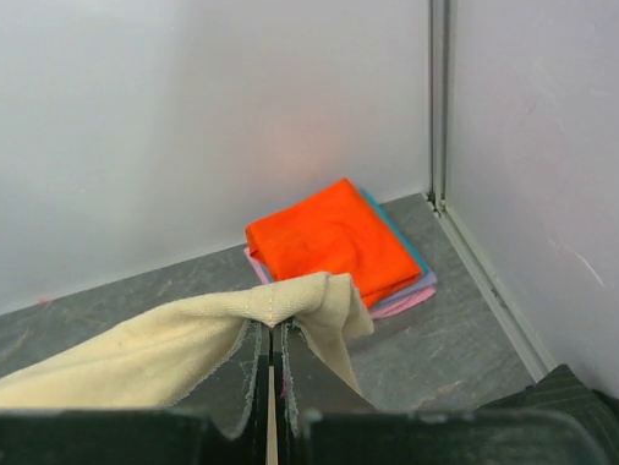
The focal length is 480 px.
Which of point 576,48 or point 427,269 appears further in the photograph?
point 427,269

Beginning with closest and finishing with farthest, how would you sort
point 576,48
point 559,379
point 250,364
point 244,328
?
point 250,364
point 244,328
point 576,48
point 559,379

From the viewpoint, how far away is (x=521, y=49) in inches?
21.22

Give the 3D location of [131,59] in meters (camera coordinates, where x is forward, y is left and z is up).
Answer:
(0.640, 0.241, 0.234)

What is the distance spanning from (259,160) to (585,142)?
46.9 cm

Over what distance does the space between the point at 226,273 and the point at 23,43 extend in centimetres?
45.4

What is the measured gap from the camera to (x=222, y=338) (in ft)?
0.475

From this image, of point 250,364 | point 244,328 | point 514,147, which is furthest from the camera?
point 514,147

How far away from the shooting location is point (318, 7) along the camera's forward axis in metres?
0.654

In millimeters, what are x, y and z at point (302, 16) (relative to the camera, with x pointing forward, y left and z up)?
(657, 10, 291)

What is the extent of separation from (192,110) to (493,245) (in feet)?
1.641

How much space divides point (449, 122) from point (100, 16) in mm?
532

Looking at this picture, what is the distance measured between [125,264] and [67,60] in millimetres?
385

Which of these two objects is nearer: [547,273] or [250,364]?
[250,364]

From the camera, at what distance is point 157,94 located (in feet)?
2.233

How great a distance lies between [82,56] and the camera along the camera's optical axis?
62.4cm

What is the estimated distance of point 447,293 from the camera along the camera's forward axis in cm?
72.8

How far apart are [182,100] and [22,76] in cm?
21.3

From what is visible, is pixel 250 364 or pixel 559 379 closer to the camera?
pixel 250 364

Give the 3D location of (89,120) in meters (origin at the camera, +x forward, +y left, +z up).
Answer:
(0.682, 0.320, 0.163)

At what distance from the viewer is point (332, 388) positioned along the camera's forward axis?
85 mm

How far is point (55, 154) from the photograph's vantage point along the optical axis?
70.4cm

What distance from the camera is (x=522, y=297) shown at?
2.299 ft
